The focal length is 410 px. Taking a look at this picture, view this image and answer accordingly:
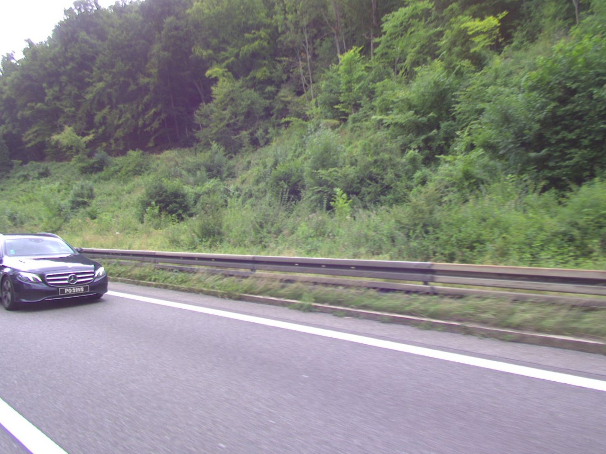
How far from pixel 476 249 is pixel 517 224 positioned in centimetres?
107

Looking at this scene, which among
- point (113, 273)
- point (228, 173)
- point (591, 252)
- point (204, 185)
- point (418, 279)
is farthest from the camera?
point (228, 173)

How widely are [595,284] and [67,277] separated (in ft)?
33.3

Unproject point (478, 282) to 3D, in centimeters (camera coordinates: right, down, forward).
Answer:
(263, 82, 636)

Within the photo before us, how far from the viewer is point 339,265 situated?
7.76 meters

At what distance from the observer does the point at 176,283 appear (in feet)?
33.1

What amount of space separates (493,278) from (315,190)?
21.6 meters

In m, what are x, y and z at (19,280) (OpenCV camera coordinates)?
(-6.32, 1.15, 8.80)

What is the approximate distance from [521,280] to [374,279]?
225cm

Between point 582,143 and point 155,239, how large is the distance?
62.9 feet

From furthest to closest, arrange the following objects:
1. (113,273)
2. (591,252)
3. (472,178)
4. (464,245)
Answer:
(472,178)
(113,273)
(464,245)
(591,252)

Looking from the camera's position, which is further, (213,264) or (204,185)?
(204,185)

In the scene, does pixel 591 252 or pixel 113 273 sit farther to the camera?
pixel 113 273

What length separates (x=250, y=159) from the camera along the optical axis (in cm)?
5524

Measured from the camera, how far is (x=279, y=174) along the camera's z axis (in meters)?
31.7

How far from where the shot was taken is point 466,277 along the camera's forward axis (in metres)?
6.41

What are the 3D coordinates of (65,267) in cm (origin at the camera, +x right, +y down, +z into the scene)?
(-576, 96, 964)

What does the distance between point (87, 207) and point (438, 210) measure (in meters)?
57.0

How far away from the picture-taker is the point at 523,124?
51.6ft

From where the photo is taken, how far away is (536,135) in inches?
608

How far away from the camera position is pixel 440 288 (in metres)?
6.67

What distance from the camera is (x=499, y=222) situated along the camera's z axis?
35.0ft

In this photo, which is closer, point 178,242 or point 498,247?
point 498,247
